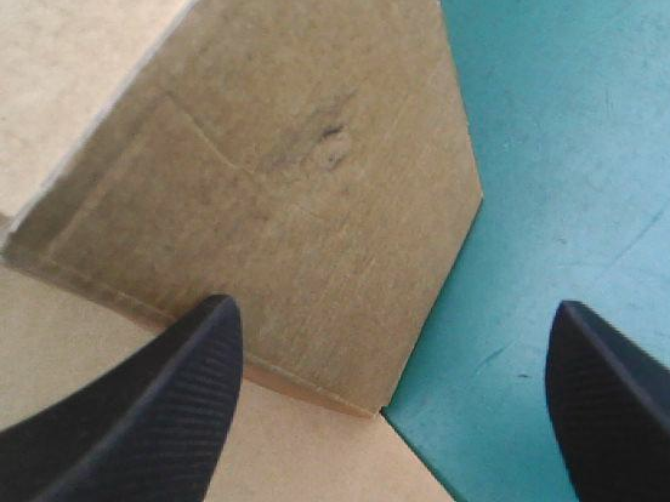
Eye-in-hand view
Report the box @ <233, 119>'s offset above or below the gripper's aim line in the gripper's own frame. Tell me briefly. Should be 46 millimetres up.
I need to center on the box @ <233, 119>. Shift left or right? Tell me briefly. Easy: left.
